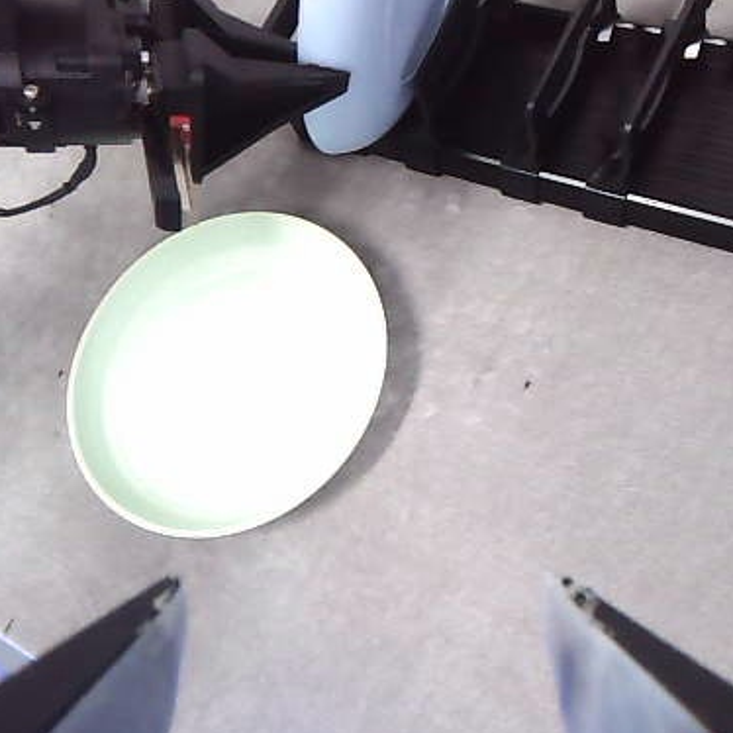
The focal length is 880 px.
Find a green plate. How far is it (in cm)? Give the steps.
Pixel: (234, 353)
Endpoints: (103, 499), (351, 251)
Apparent size = sqrt((351 - 103)^2 + (499 - 251)^2) = 351 px
Real size ≈ 19.7 cm
Distance = focal length * real size / apparent size = 880 * 19.7 / 351 = 49.4 cm
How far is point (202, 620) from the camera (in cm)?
48.2
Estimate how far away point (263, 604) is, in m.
0.47
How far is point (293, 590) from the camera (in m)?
0.47
